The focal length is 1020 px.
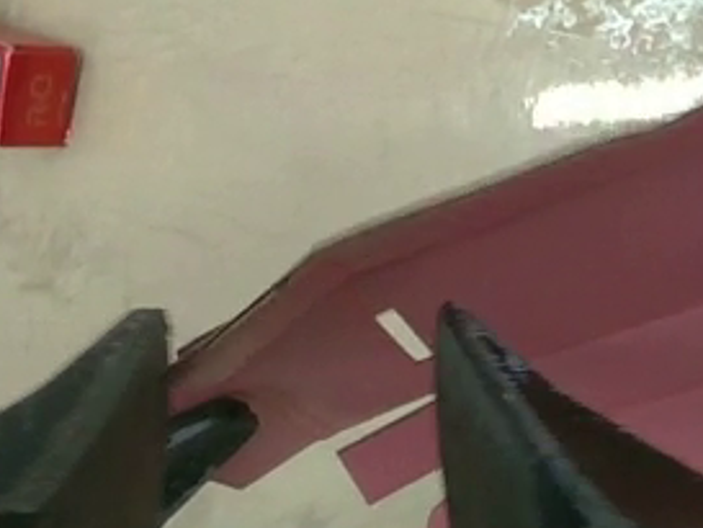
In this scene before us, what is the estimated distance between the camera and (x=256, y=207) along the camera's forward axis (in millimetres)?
406

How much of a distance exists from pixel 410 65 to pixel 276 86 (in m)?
0.07

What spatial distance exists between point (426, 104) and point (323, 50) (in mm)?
54

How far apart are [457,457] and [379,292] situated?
0.04 meters

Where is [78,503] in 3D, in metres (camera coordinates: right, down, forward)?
(-0.025, 0.022, 0.091)

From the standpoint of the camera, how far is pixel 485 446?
113 millimetres

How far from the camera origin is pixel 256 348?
0.17 m

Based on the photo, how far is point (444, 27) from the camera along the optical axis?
341mm

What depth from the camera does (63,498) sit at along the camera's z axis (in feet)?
0.28

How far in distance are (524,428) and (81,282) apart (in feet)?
1.36

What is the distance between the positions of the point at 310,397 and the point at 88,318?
31.5 cm

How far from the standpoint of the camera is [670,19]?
28.9 cm

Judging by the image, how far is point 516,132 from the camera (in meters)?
0.32

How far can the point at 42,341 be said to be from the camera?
0.51 meters

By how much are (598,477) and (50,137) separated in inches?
17.11

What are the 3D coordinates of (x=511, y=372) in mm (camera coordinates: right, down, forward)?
(18, 12, 119)

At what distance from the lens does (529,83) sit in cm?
32.1

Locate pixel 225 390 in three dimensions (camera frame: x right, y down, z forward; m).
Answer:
(-0.022, 0.021, 0.174)
